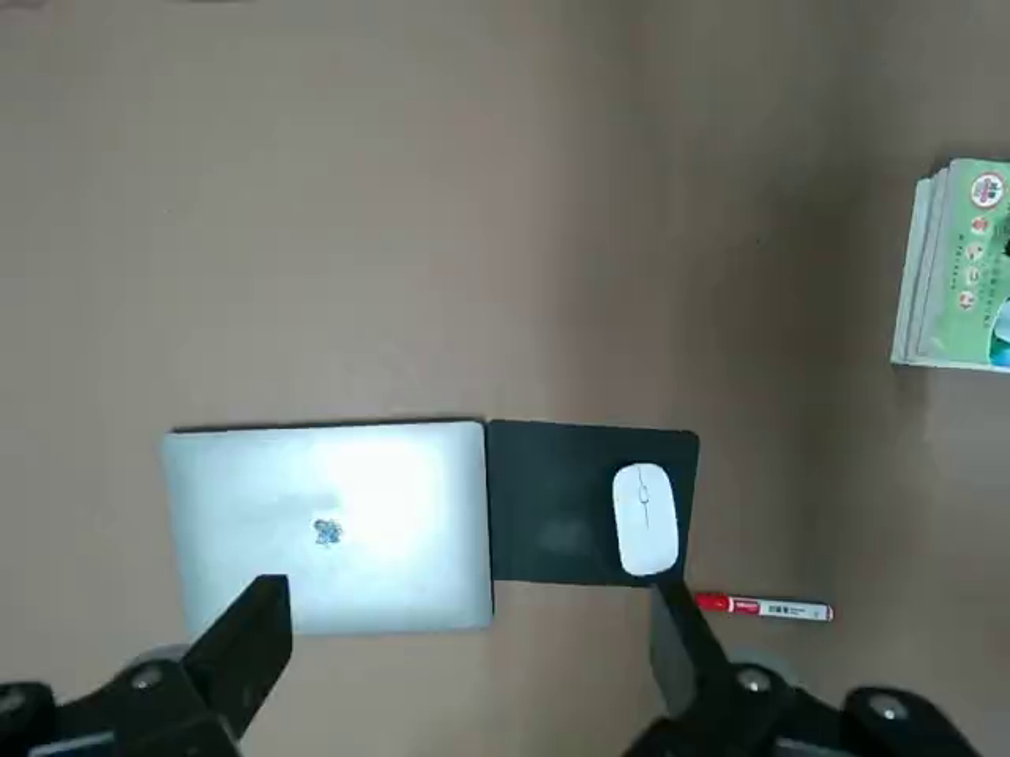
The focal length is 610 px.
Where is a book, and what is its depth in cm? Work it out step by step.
Location: (952, 324)
Opposite edges: (950, 163), (950, 366)
Apparent size = 366 - 163 = 203 px
Real size ≈ 17.7 cm
Depth = focal length × real size / apparent size = 610 × 17.7 / 203 = 53.2 cm
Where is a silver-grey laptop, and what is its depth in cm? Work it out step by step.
Location: (370, 513)
Opposite edges: (174, 537), (486, 524)
Apparent size = √((486 - 174)² + (537 - 524)²) = 312 px
Real size ≈ 30.4 cm
Depth = focal length × real size / apparent size = 610 × 30.4 / 312 = 59.4 cm
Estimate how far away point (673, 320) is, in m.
0.578
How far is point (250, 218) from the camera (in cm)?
55.6
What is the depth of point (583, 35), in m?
0.539
